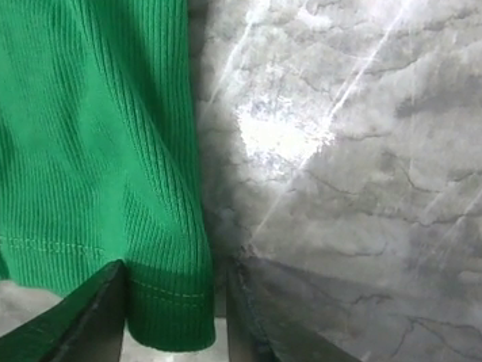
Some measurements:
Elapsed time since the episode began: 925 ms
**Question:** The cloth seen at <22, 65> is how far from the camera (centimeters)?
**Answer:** 15.9

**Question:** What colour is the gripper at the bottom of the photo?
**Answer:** The gripper looks black or dark grey.

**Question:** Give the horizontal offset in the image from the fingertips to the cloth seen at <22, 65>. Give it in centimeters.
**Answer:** 4.7 to the left

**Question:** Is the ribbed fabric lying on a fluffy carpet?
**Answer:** No, it is lying on a smooth, shiny surface with a stone-like pattern.

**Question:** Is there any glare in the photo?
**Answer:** Yes, a bright patch of light reflects off the shiny surface near the top.

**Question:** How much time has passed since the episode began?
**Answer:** 925 ms

